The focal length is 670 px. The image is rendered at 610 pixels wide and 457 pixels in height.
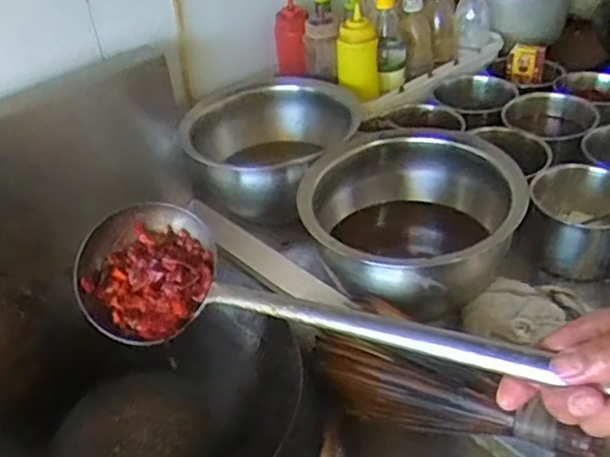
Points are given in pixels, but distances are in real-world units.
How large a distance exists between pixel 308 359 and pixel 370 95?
527mm

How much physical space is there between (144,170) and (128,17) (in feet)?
0.756

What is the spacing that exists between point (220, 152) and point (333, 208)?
0.768 ft

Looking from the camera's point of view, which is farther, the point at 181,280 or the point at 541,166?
the point at 541,166

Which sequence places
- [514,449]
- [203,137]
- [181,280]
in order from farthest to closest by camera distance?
[203,137] → [514,449] → [181,280]

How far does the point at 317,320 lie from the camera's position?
49.7 centimetres

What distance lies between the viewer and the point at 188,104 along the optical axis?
1099 millimetres

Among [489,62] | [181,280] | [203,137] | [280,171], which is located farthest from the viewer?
[489,62]

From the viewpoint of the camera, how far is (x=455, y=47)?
1268 mm

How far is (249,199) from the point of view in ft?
3.265

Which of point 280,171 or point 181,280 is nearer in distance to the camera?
point 181,280

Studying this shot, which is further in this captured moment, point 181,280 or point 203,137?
point 203,137

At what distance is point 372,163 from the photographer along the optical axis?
3.018 feet

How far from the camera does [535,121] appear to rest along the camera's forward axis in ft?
3.722

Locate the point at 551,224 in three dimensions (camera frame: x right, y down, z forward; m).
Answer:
(0.333, -0.005, 0.915)

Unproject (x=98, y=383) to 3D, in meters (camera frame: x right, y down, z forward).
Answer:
(-0.243, 0.182, 0.786)

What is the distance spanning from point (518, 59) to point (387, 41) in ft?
1.014

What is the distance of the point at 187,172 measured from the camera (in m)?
1.098

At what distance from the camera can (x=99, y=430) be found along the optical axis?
2.382ft

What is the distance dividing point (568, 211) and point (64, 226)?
2.393 ft

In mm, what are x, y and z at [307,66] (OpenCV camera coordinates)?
(4, -274, 1140)

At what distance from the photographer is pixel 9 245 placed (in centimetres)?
87.1
